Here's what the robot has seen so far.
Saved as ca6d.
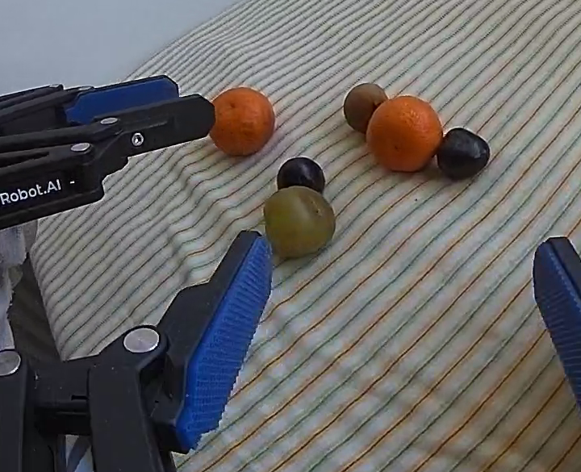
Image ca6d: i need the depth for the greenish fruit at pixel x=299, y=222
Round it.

The greenish fruit at pixel x=299, y=222 has a depth from the camera of 22 cm.

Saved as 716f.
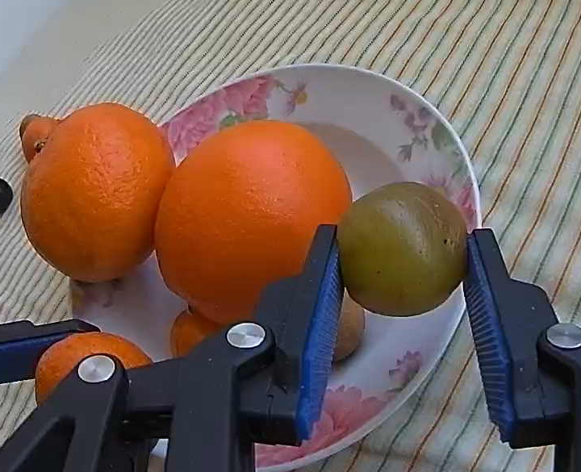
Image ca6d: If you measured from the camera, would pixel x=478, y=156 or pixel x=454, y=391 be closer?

Of pixel x=478, y=156 and pixel x=454, y=391, the one in front from the camera's view is pixel x=454, y=391.

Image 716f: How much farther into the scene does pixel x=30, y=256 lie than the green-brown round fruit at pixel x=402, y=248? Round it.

Seen from the camera, pixel x=30, y=256 lies further off than the green-brown round fruit at pixel x=402, y=248 by about 19 cm.

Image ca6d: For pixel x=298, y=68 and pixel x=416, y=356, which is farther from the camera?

Looking at pixel x=298, y=68 and pixel x=416, y=356, the one further back is pixel x=298, y=68.

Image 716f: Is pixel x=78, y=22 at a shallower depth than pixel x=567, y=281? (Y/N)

N

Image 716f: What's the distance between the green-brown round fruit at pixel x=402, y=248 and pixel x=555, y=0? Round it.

A string stretched from the green-brown round fruit at pixel x=402, y=248 to pixel x=555, y=0 would measure 21 cm.

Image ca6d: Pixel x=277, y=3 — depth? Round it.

Pixel x=277, y=3 has a depth from the camera of 37 cm.

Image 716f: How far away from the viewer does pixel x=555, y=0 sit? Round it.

As far as I can tell, pixel x=555, y=0 is 22 cm from the camera.

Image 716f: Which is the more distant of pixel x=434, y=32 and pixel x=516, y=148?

Of pixel x=434, y=32 and pixel x=516, y=148, the one with the larger depth is pixel x=434, y=32.

